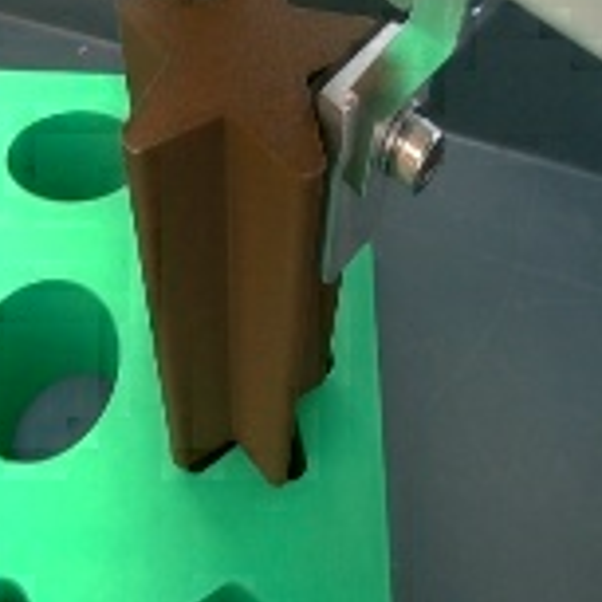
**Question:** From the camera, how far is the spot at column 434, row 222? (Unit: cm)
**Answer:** about 30.1 cm

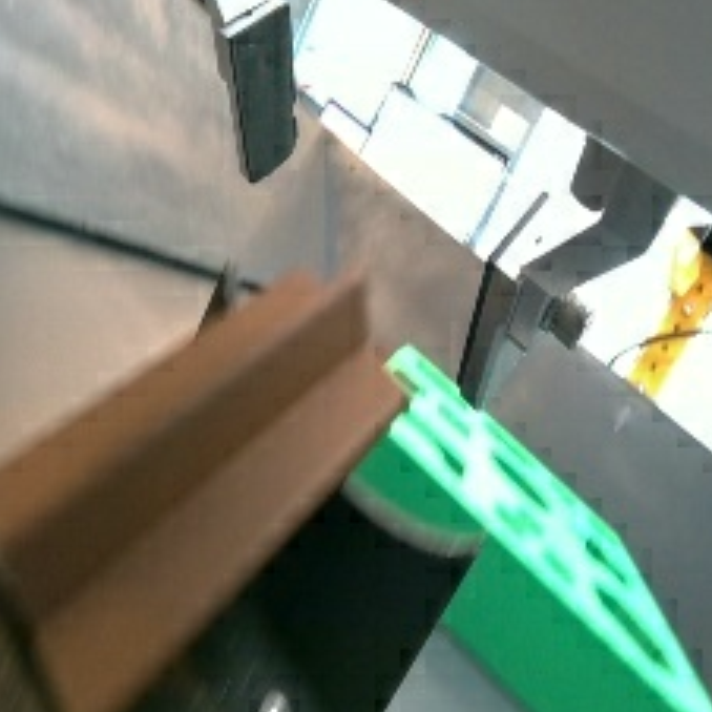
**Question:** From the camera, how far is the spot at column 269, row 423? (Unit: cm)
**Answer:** about 12.8 cm

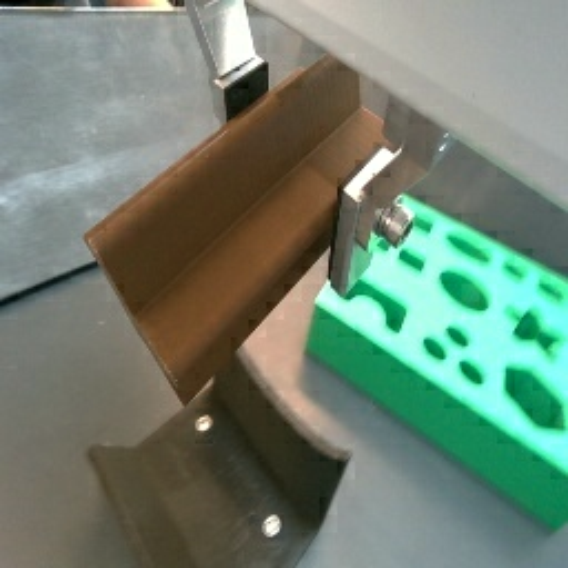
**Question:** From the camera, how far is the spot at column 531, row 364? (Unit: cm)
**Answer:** about 30.7 cm

